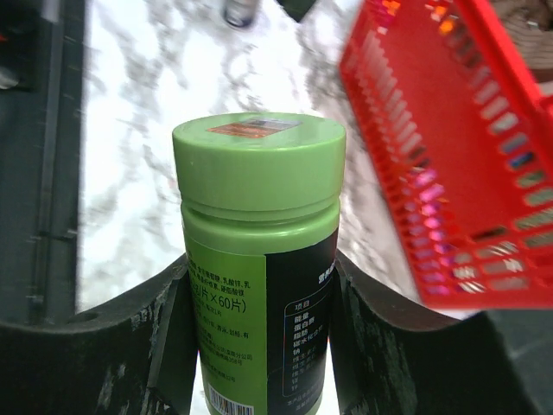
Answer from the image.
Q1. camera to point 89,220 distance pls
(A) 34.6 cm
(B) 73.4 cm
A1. A

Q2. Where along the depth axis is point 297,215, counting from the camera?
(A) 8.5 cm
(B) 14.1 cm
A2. A

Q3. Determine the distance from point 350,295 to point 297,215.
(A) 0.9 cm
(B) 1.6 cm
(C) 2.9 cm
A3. C

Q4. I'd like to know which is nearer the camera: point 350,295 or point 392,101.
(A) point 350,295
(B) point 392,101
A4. A

